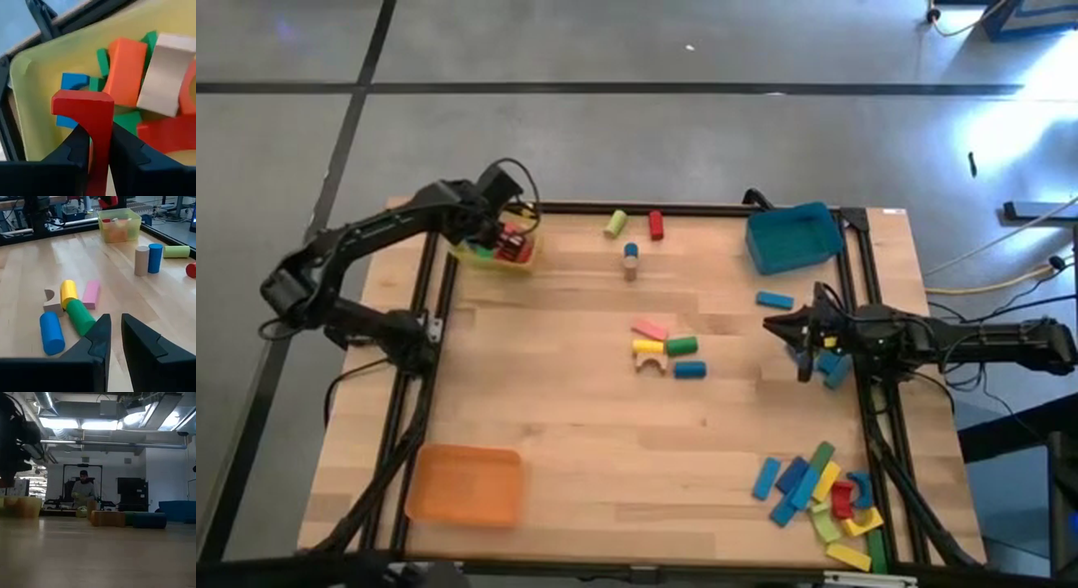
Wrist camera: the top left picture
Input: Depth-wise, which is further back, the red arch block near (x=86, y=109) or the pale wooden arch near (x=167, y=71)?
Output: the pale wooden arch
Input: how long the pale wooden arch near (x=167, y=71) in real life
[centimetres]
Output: 6.2 centimetres
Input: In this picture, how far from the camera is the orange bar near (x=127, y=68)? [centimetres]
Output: 16.1 centimetres
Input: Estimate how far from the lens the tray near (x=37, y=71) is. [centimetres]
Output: 21.6 centimetres
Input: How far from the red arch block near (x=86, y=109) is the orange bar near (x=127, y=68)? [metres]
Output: 0.093 metres
